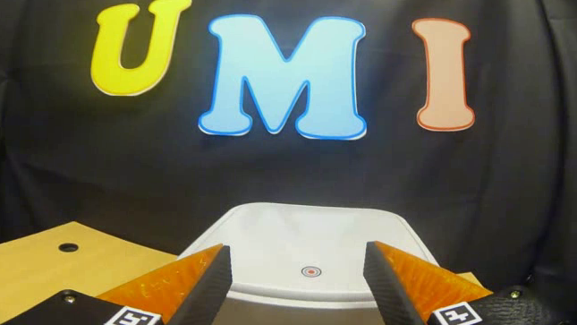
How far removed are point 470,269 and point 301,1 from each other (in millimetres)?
873

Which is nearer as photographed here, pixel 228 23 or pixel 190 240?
pixel 228 23

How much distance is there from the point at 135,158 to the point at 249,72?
353mm

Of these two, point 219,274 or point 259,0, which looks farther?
point 259,0

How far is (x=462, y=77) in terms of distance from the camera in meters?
0.536

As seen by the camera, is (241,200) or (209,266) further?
(241,200)

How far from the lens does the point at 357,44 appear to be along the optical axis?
53.8 centimetres

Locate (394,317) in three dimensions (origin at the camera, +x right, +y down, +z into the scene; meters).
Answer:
(0.042, 0.075, 0.096)

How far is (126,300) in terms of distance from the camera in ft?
0.279

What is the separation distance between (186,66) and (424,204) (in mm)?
639

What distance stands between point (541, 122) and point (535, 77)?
0.451ft

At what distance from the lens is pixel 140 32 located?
1.869 ft

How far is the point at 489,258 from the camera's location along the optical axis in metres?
0.586

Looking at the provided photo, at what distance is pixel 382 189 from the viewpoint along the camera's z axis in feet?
1.899

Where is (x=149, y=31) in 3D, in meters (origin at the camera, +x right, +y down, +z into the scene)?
(-0.348, -0.349, 0.569)

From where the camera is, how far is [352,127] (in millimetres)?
555

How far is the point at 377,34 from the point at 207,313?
62.2 cm

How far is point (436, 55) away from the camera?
1.750 feet

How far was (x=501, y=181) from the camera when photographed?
1.834 feet

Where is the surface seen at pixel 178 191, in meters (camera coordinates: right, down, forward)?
(-0.249, 0.079, 0.612)

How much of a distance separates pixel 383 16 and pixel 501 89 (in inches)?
14.13
